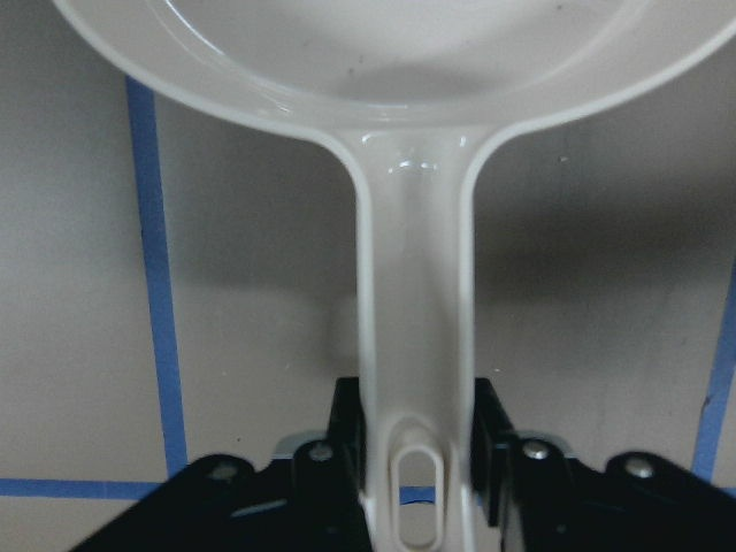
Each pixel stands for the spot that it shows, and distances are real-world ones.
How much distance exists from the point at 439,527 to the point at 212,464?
0.259 feet

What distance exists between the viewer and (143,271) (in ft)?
0.712

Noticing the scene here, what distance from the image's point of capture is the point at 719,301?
0.219m

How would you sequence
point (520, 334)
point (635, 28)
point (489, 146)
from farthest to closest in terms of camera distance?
1. point (520, 334)
2. point (635, 28)
3. point (489, 146)

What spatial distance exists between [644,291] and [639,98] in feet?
0.247

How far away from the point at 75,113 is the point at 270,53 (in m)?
0.078

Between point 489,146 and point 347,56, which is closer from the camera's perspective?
point 489,146

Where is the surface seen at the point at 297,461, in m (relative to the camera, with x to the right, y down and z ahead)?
(-0.016, 0.037, 0.107)

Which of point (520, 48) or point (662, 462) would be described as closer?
point (662, 462)

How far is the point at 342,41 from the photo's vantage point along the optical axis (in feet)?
0.627

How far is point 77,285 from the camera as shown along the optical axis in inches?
8.61

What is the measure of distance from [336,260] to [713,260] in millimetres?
150

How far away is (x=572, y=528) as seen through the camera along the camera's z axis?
3.10 inches

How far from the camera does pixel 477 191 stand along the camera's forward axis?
207 millimetres

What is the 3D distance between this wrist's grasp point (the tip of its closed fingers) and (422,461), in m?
0.022

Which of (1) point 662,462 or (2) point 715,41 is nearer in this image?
(1) point 662,462

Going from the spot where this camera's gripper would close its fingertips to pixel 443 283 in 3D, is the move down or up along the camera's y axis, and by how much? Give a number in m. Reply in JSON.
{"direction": "up", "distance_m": 0.036}

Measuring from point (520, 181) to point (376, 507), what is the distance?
0.127 meters

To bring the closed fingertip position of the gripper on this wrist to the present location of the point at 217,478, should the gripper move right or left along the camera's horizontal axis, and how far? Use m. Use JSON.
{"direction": "left", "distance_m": 0.041}

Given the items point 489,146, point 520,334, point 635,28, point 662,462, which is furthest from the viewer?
point 520,334

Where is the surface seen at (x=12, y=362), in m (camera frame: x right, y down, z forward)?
(-0.156, 0.038, 0.228)

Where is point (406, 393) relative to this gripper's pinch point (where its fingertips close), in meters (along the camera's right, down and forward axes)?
(-0.003, -0.003, 0.002)

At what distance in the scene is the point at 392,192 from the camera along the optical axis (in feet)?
0.527

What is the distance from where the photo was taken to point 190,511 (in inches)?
3.59

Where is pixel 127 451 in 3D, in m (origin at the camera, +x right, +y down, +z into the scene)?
(-0.112, 0.079, 0.240)

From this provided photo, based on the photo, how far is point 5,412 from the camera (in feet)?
0.769

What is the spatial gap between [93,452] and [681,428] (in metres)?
0.260
